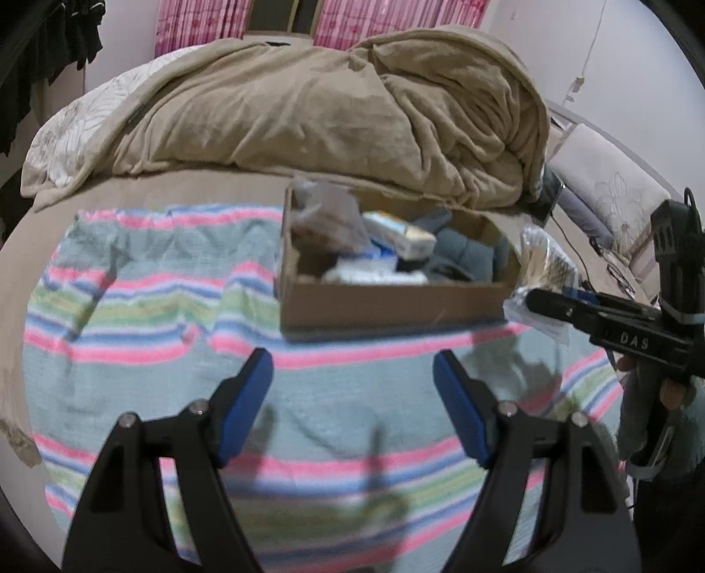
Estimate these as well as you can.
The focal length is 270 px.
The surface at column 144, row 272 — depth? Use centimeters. 22.4 cm
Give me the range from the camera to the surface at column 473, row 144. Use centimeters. 44.5 cm
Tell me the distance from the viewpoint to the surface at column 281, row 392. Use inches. 7.2 in
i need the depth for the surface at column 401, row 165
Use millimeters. 440 mm
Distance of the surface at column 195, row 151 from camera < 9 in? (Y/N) N
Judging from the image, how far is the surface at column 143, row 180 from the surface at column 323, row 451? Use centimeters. 47.7 cm
